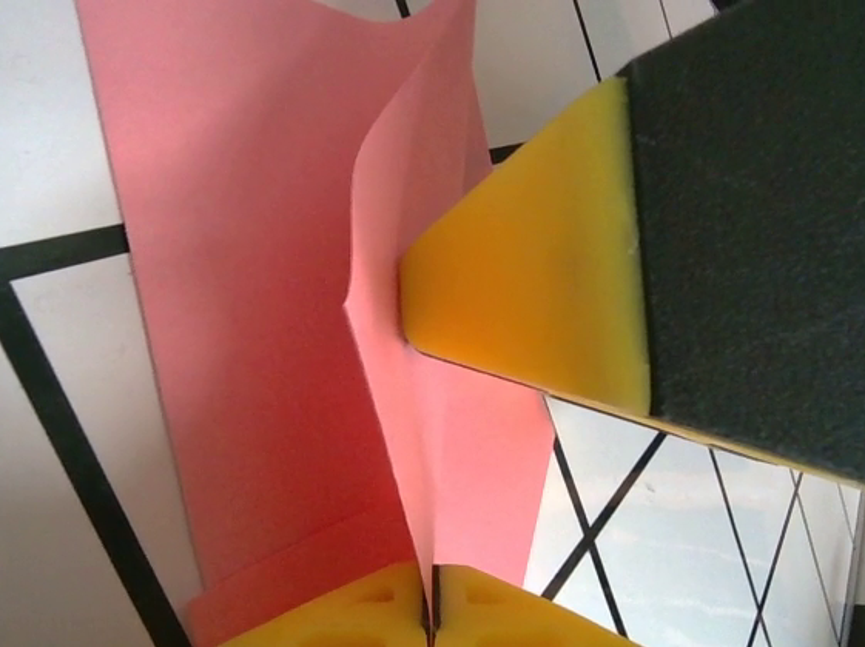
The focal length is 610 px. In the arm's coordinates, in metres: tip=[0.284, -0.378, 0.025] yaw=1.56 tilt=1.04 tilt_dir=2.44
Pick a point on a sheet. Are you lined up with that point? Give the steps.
Sheet: at (397, 387)
Spot straight below the gripper: (363, 589)
Gap right in the picture: about -0.015 m (measured in the arm's xy plane; from this camera angle, the point appears right of the landing spot)
Gap up in the picture: about 0.029 m
Picture right, in the arm's axes = (cos(yaw), sin(yaw)) = (cos(1.56), sin(1.56)) = (0.011, 1.000)
Picture up, in the arm's axes = (-sin(yaw), cos(yaw)) = (-1.000, 0.011)
Move = gap right * picture right + gap up * picture up = -0.015 * (0.011, 1.000) + 0.029 * (-1.000, 0.011) = (-0.029, -0.015) m
Target = tip + move = (0.284, -0.378) + (-0.029, -0.015) = (0.255, -0.393) m
Length of the move = sqrt((-0.029)^2 + (-0.015)^2) = 0.033 m
Lined up (within 0.02 m)? 0.033 >= 0.02, so no
